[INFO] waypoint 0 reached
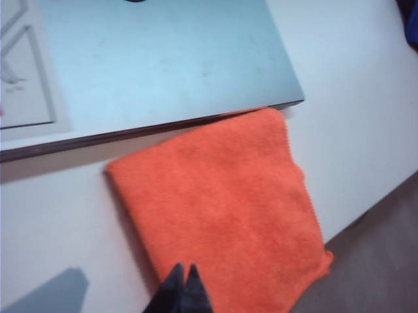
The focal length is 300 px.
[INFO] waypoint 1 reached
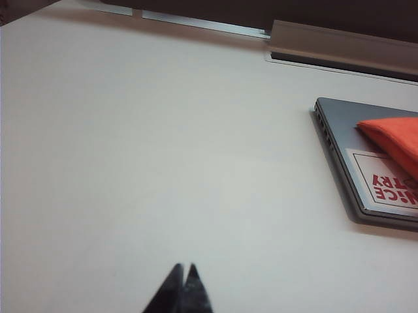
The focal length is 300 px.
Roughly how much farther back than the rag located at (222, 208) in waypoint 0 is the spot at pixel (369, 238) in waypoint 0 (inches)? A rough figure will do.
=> 52 in.
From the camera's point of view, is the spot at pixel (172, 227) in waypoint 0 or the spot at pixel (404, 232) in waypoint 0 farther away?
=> The spot at pixel (404, 232) in waypoint 0.
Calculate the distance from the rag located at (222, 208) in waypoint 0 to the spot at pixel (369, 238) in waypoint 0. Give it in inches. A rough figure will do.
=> 63 in.
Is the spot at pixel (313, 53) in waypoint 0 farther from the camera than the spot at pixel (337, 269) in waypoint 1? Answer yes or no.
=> Yes.
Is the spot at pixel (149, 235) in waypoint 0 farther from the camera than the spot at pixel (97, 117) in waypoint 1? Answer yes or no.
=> No.
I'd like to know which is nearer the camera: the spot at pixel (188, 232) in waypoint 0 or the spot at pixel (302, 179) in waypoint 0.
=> The spot at pixel (188, 232) in waypoint 0.
